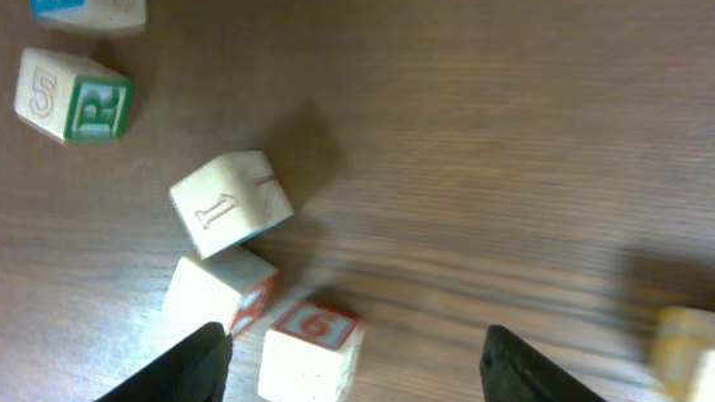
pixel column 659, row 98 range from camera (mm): 131
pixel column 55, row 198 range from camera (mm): 221
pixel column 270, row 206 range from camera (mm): 161
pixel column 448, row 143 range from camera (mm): 154
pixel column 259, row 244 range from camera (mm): 185
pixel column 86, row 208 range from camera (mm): 215
